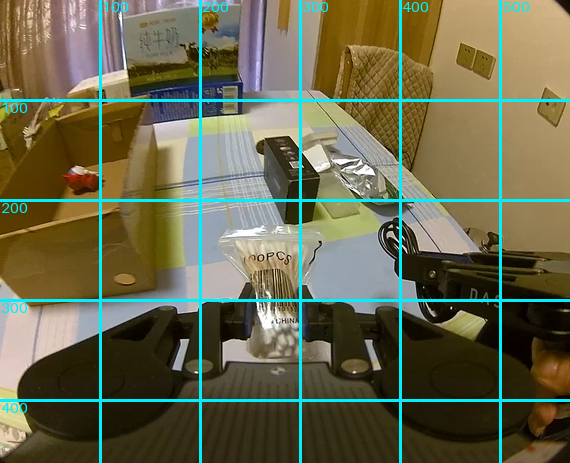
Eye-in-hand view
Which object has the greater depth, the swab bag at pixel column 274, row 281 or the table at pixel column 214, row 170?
That's the table.

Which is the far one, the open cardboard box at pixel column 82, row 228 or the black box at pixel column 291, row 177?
My answer is the black box.

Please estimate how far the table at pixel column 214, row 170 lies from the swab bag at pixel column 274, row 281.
My estimate is 36.4 centimetres.

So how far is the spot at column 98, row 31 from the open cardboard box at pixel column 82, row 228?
I get 162.8 centimetres.

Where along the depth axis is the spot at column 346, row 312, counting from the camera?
Looks like 9.4 centimetres.

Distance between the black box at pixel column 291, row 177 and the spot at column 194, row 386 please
My estimate is 30.1 centimetres.

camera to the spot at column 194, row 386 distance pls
Looks like 5.2 centimetres.

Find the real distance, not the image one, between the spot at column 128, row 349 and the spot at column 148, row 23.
About 64.4 centimetres apart.

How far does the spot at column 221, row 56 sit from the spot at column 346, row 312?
Estimated: 62.6 centimetres.

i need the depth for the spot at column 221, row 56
Approximately 52.2 centimetres.

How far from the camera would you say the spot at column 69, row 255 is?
It's 20.6 centimetres away.

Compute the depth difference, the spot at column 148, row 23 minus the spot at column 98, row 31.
Close to -55.1 centimetres.

